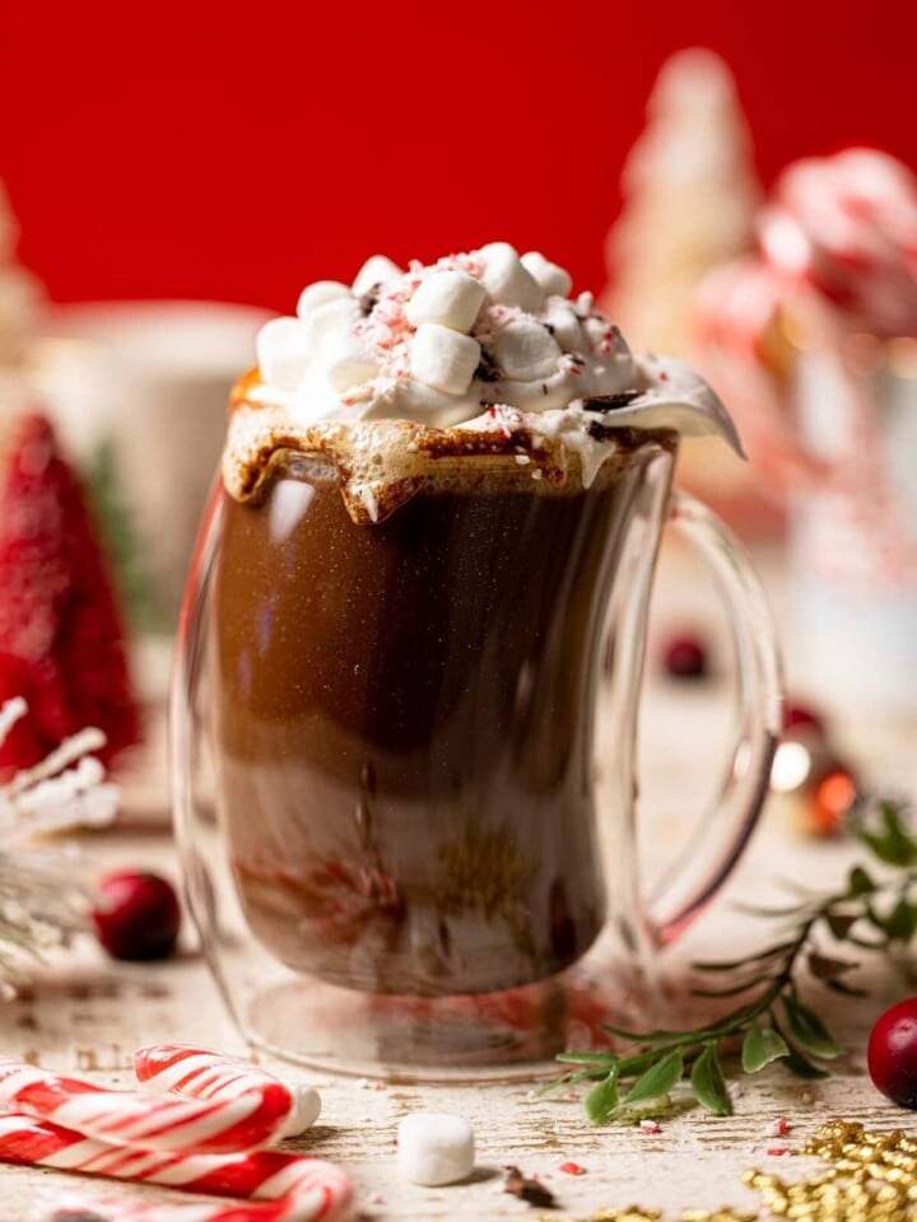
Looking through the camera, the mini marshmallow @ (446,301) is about 17.2 inches away.
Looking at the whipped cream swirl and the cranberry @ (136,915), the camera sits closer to the whipped cream swirl.
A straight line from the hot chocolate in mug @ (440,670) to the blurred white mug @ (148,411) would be 13.8 inches long.
